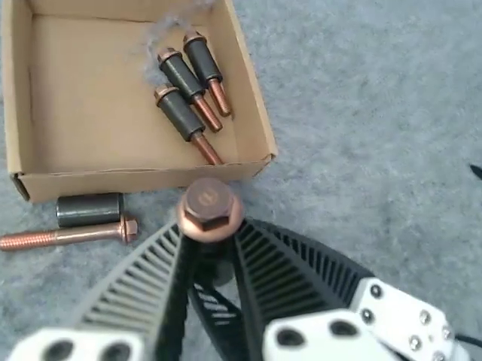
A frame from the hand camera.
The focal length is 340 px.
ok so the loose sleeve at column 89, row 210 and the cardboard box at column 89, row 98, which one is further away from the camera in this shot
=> the cardboard box
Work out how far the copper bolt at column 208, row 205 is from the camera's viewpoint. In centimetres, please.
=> approx. 11.3 centimetres
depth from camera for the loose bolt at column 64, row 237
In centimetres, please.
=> approx. 20.2 centimetres
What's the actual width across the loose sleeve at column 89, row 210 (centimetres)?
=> approx. 1.8 centimetres
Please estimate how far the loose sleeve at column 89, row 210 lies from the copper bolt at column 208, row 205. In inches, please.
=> approx. 4.6 inches
